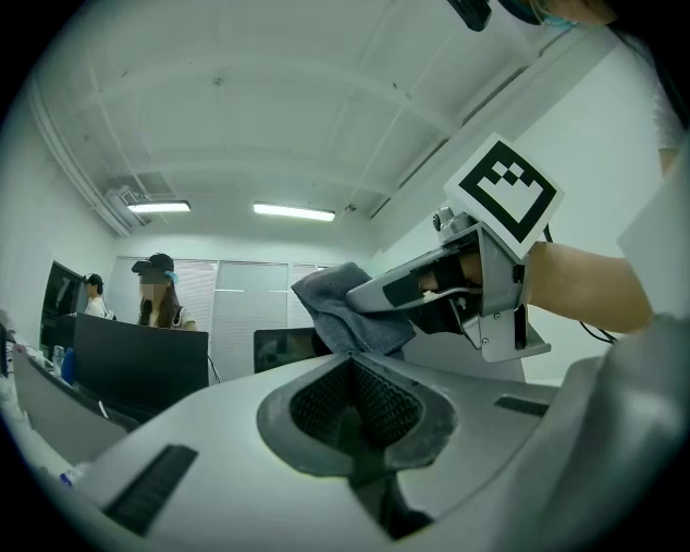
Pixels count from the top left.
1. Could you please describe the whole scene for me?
This is a fisheye view of a white-walled office-like room with two ceiling lights on, dark monitors, and two people wearing caps in the background. In the foreground, a grey gripper device fills the lower part of the view, and a person's arm reaches in from the right with another metal device carrying a black-and-white marker. A crumpled blue-grey cloth is by that device.
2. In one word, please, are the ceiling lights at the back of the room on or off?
On
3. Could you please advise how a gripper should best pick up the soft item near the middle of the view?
Pinch a raised fold gently.
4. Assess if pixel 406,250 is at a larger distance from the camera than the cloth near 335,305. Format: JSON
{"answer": true}
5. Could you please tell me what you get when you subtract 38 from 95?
Subtracting 38 from 95 gives 57.
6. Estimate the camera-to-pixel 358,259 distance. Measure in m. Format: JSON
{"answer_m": 3.29}
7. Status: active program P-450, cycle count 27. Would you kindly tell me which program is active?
The active program is P-450.
